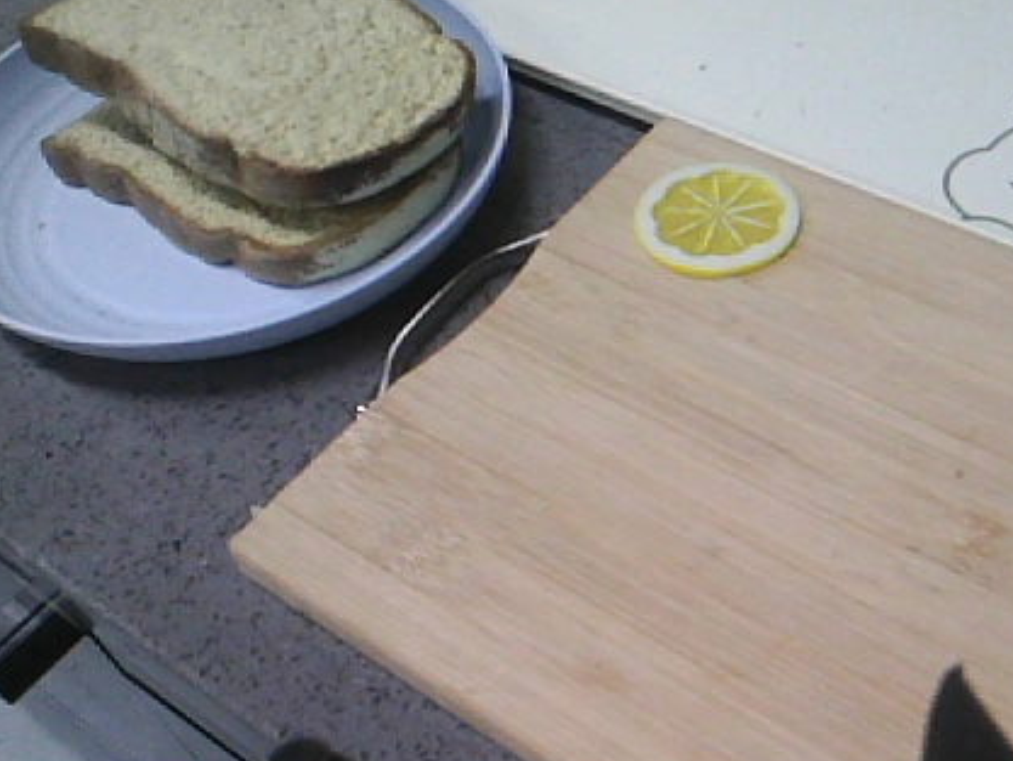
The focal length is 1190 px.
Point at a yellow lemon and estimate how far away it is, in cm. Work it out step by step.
Pixel: (715, 220)
Endpoints: (635, 220), (800, 220)
Span in pixels = 800 − 635 = 165 px
True span ≈ 5.8 cm
Distance = focal length × true span ÷ span in pixels = 1190 × 5.8 ÷ 165 = 41.8 cm
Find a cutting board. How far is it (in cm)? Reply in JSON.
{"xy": [676, 528], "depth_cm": 35.3}
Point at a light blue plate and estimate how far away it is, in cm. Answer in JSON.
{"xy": [61, 263], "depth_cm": 45.9}
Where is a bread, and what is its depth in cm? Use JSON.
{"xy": [261, 57], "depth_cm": 43.4}
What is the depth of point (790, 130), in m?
0.476
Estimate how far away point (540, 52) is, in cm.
51.7
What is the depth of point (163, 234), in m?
0.459
